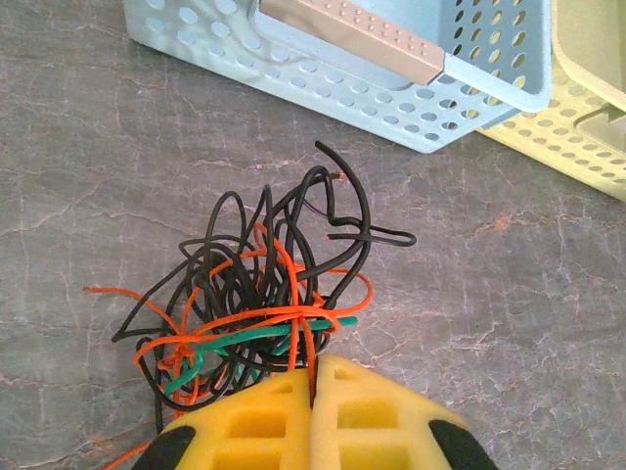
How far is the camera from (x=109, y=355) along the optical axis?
6.57 inches

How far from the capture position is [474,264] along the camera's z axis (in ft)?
0.84

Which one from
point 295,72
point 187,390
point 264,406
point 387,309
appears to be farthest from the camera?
point 387,309

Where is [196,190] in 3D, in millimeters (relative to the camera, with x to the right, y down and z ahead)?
(-57, -23, 197)

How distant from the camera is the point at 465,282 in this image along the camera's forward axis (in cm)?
24.9

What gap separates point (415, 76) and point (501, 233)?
154 mm

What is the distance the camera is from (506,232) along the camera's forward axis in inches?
10.73

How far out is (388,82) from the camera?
0.609 ft

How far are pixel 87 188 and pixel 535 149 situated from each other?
295 mm

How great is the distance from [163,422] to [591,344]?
0.29m

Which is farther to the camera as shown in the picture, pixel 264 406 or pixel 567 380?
pixel 567 380

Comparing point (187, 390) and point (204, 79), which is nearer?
point (187, 390)

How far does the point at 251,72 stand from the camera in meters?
0.20

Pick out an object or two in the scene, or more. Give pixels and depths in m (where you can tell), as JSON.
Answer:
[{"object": "blue basket", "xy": [390, 98], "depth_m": 0.199}, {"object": "cables", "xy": [253, 284]}]

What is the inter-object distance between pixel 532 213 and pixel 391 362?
166mm

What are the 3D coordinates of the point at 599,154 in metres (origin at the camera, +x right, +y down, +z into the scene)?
(0.207, -0.058, 0.271)

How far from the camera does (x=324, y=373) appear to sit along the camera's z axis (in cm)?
7.8

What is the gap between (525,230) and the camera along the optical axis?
28.1 cm
